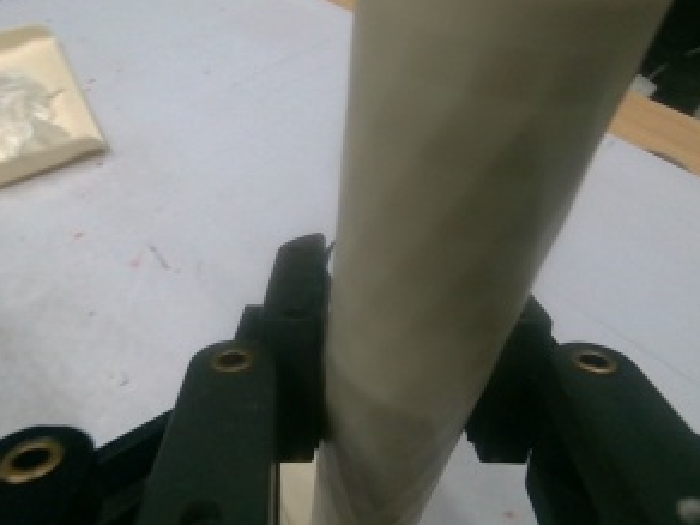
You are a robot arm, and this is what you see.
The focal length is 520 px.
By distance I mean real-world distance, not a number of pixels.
the spot at (125,56) / the spot at (140,1) distance - 10 cm
the spot at (183,250) / the spot at (578,214) distance - 24 cm
the spot at (677,118) / the spot at (113,478) distance - 48 cm
the spot at (578,214) depth value - 32 cm
additional distance the spot at (140,1) beyond the spot at (677,118) - 7 cm
distance from camera to the spot at (183,250) - 29 cm
further back: the spot at (113,478) or the spot at (125,56) - The spot at (125,56)
